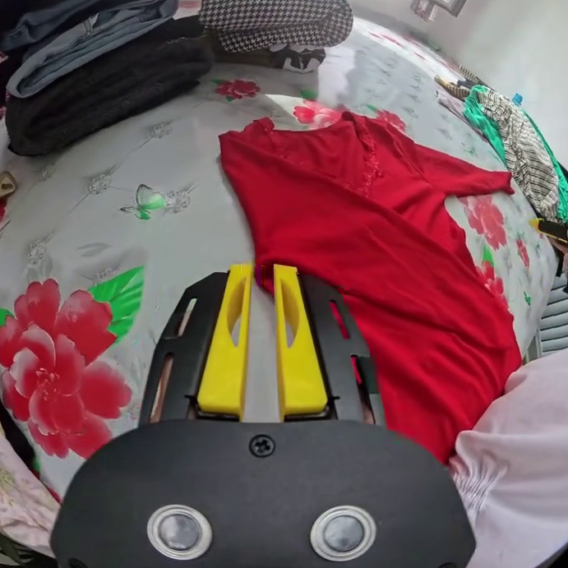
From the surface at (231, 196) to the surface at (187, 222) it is 62 mm.
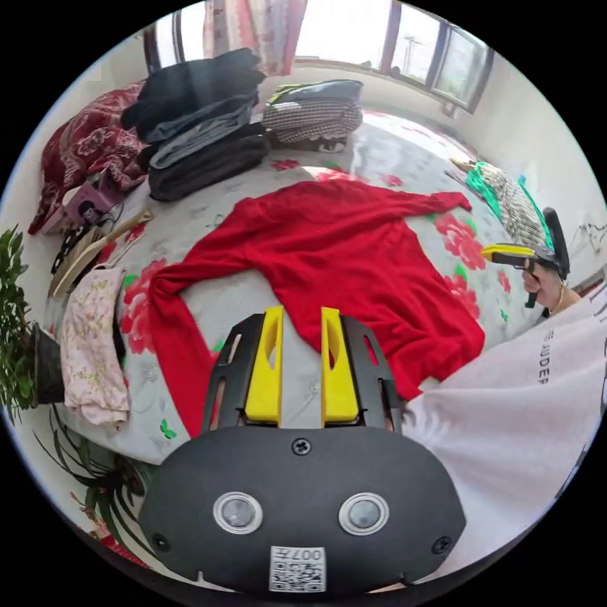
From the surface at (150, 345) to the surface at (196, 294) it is 136 mm.
